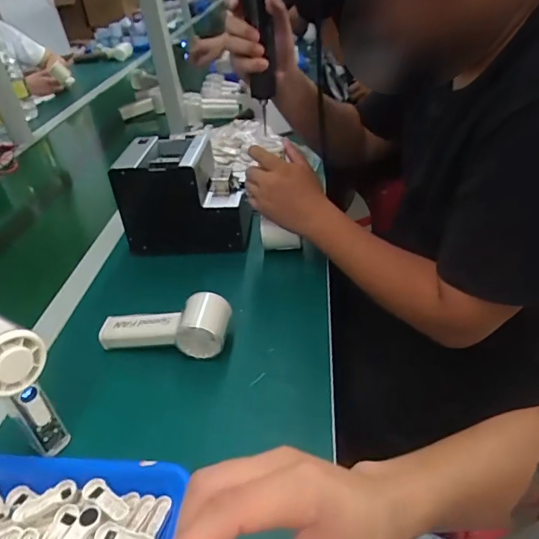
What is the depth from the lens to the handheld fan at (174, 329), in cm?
55.1
